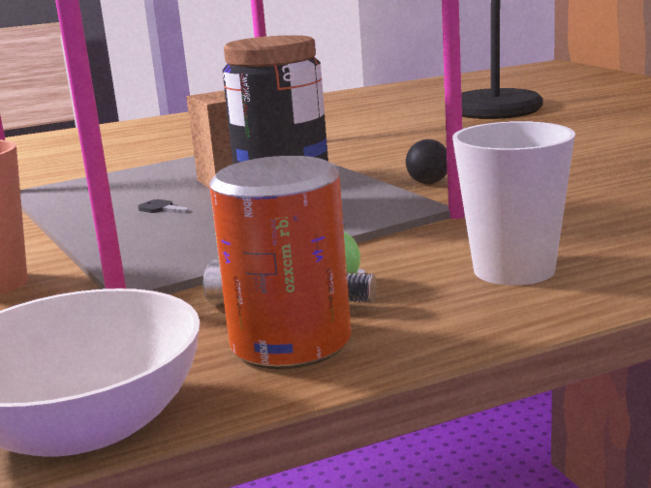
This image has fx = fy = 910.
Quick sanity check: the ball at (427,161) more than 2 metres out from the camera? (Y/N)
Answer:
N
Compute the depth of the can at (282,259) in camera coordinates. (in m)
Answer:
Roughly 0.498 metres
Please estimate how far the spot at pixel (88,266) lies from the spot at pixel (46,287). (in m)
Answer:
Roughly 0.034 metres
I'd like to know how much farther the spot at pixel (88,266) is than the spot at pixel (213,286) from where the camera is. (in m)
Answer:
Roughly 0.091 metres
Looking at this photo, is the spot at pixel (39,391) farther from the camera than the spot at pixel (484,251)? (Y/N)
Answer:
N
